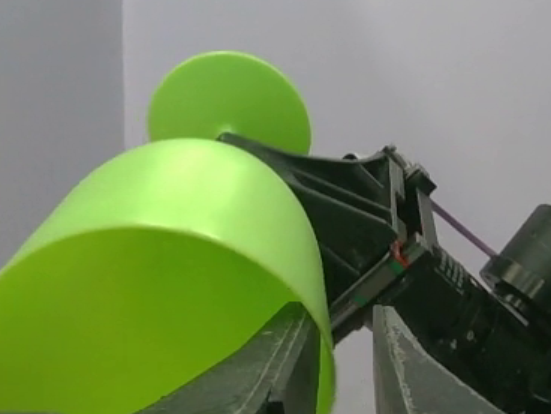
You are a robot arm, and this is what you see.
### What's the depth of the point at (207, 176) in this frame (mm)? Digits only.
153

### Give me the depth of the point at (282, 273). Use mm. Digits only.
130

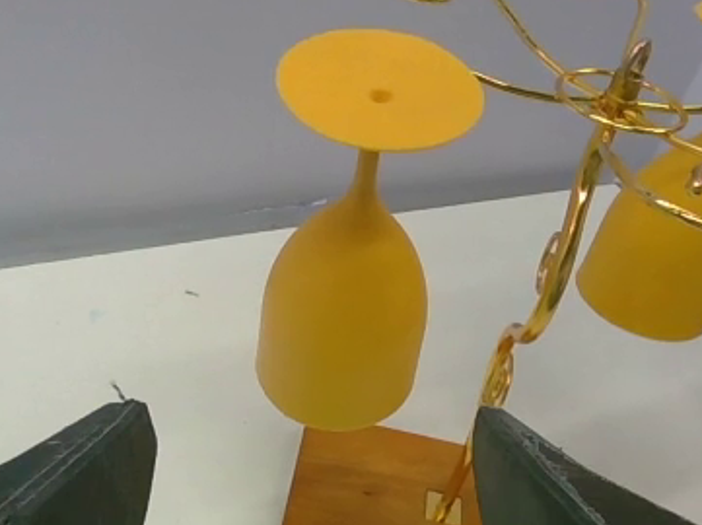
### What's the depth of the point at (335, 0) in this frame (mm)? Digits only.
675

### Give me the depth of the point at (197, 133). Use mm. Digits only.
699

